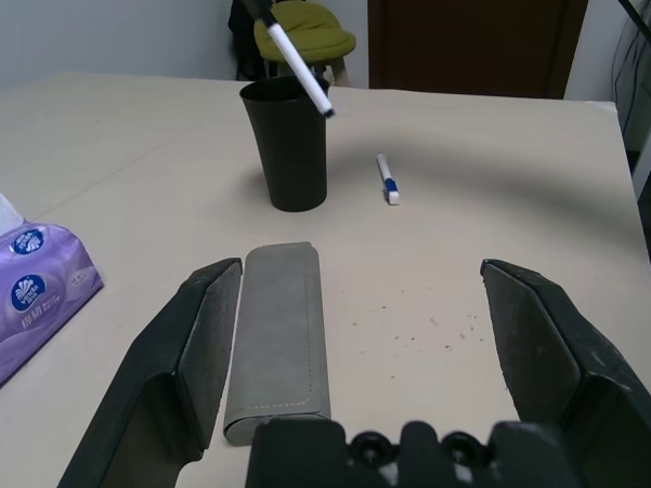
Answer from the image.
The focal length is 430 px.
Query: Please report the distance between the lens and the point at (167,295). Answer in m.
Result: 0.341 metres.
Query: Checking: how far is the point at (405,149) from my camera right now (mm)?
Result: 525 millimetres.
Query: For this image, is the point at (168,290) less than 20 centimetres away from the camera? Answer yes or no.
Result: No.
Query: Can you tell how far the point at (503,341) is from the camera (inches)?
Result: 4.3 inches.
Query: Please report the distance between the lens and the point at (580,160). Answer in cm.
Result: 46.1 centimetres.
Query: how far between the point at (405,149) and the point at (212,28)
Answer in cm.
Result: 193.4 centimetres.
